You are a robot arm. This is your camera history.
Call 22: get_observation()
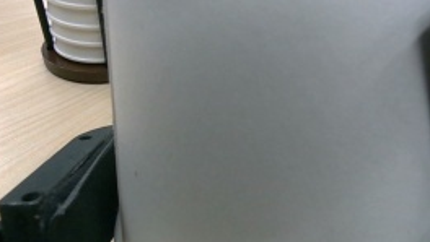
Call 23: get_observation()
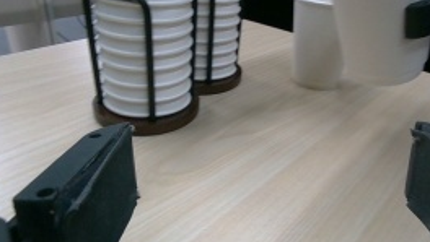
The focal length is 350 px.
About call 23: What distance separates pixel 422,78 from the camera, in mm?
475 millimetres
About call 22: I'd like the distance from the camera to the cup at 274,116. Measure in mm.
51 millimetres
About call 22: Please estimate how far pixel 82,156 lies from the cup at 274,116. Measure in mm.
49 millimetres
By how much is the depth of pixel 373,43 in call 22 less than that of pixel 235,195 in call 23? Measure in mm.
221 millimetres
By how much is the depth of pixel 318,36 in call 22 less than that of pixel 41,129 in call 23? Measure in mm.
289 millimetres
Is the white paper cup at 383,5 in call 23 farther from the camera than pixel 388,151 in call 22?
Yes
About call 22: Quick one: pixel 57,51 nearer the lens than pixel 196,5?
No
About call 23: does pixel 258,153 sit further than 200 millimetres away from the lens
Yes
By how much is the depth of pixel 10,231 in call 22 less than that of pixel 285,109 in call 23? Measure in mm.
317 millimetres
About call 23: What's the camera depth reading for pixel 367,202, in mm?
264 millimetres
